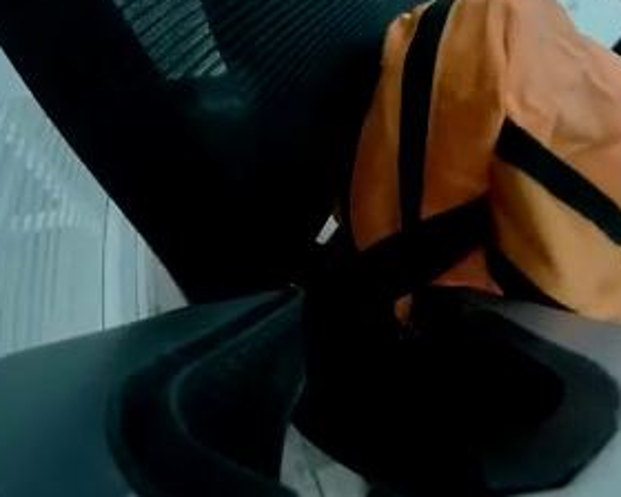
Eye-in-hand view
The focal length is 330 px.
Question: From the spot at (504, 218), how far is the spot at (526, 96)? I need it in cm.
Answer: 4.0 centimetres

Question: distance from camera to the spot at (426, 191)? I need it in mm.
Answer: 105 millimetres

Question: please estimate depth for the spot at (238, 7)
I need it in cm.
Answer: 10.3 centimetres

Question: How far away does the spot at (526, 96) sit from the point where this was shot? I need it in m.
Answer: 0.084 metres

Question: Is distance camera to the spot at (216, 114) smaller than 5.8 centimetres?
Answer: No

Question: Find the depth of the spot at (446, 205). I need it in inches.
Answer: 4.1 inches

